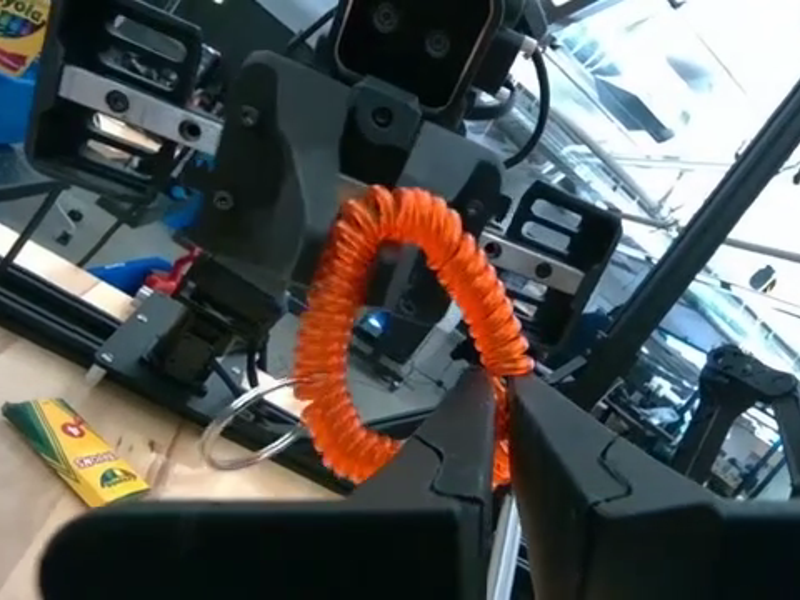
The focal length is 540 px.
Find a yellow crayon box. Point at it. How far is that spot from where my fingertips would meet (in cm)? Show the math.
Where the fingertips would meet: pixel (501, 399), depth ≈ 11.0 cm
Yellow crayon box: pixel (85, 460), depth ≈ 34.8 cm
Ahead = object depth − fingertip depth = 34.8 − 11.0 = 23.8 cm
Right of the fingertips ≈ -24.8 cm
Down from the fingertips ≈ 8.3 cm
Straight-line distance = √(ahead² + right² + down²) = √(23.8² + (-24.8)² + 8.3²) = 35.4 cm
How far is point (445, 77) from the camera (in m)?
0.181
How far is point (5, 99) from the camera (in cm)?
31.7
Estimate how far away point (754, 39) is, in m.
3.001
